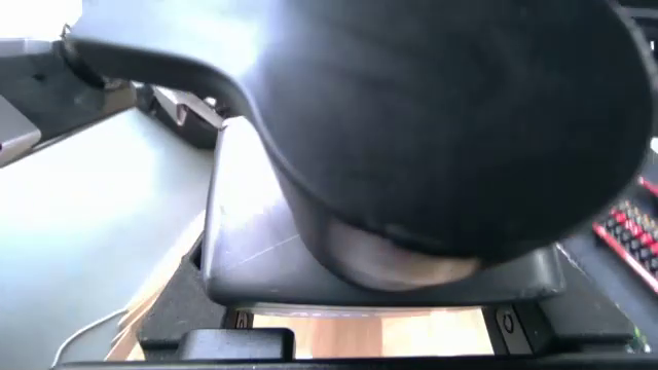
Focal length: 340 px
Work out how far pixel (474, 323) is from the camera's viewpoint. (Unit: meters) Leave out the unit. 0.586
